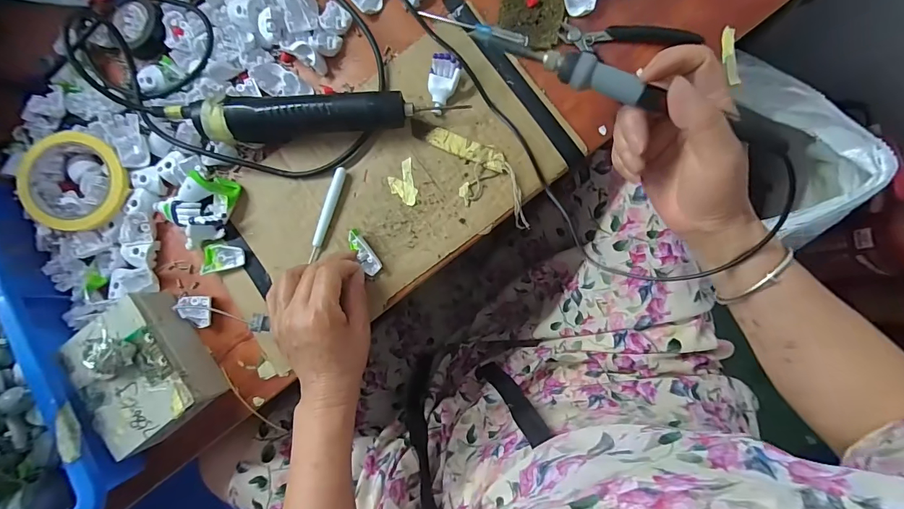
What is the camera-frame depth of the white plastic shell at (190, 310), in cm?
41.2
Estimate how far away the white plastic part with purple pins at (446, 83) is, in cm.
39.1
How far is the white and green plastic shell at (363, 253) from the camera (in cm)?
39.3
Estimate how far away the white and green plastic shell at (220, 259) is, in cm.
41.2
